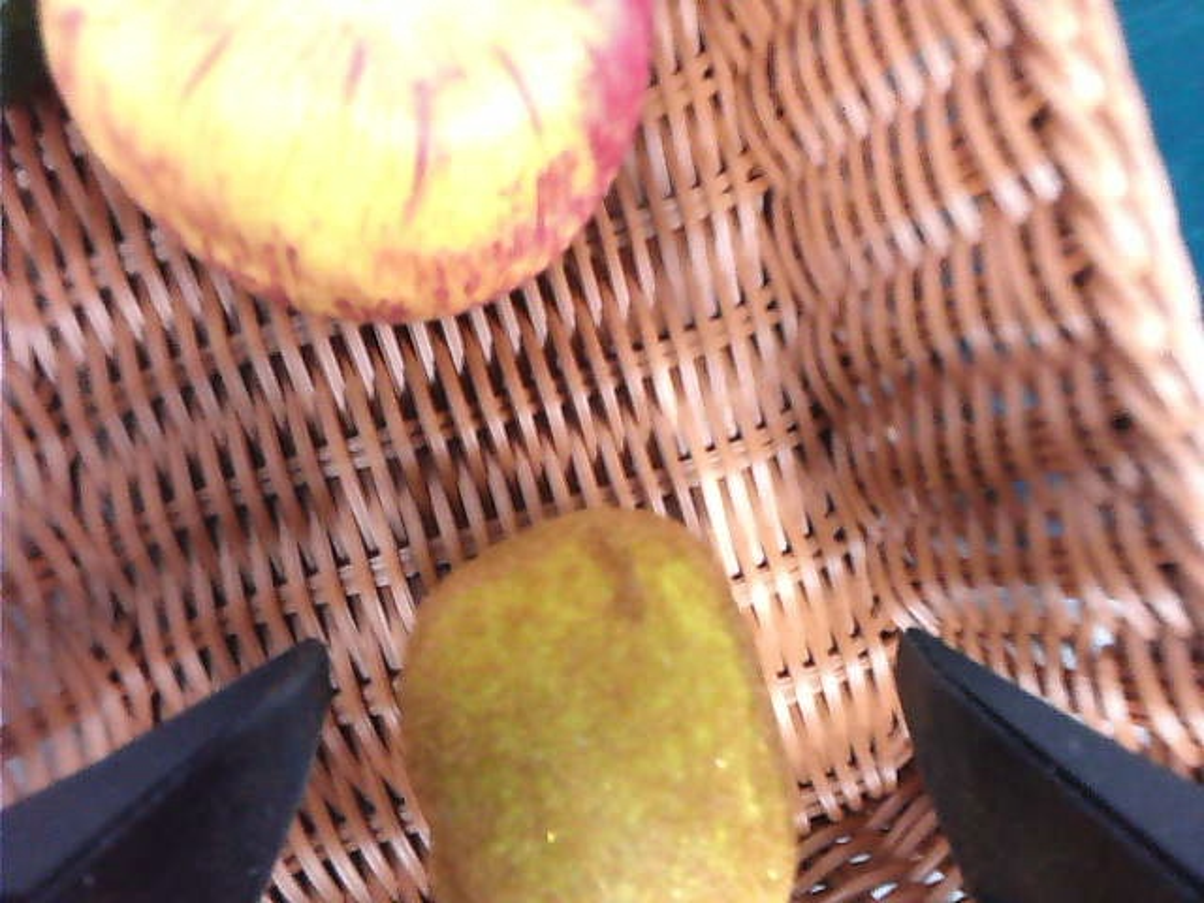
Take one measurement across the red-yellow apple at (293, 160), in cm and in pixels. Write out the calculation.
Real size ~ 6.0 cm
Edge pixels: (100, 160), (621, 160)
Apparent size = 621 - 100 = 521 px
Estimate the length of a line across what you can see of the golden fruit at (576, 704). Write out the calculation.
Real size ~ 5.1 cm
Edge pixels: (401, 704), (770, 704)
Apparent size = 770 - 401 = 369 px
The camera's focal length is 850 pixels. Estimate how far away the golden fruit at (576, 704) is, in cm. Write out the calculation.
Depth = focal length * real size / apparent size = 850 * 5.1 / 369 = 11.7 cm
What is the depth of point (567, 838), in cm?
11.0
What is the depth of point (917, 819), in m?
0.158
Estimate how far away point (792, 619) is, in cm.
16.2
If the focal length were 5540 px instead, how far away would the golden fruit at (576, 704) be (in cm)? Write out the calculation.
Depth = focal length * real size / apparent size = 5540 * 5.1 / 369 = 76.6 cm
